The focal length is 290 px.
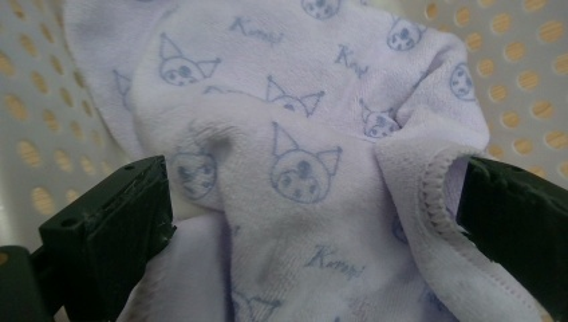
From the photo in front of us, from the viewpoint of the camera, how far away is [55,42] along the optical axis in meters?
0.131

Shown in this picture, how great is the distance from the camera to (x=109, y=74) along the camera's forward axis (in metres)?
0.141

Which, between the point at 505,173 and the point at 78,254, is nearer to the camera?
the point at 78,254

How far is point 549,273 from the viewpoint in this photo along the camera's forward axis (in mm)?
64

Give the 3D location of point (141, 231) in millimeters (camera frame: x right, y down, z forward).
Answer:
(-36, 18, 74)

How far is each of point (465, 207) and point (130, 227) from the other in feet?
0.299

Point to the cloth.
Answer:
(302,168)

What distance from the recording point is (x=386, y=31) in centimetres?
15.8

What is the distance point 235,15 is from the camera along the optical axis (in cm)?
14.1

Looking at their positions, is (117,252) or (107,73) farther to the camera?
(107,73)

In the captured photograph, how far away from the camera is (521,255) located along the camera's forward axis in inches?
2.74

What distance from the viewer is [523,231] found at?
0.069 m

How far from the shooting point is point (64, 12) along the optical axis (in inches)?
5.19

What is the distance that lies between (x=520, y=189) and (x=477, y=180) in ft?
0.038

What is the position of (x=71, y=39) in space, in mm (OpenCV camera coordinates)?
(-98, -56, 132)

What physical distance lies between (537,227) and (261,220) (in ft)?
0.235

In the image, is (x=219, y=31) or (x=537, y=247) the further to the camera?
(x=219, y=31)
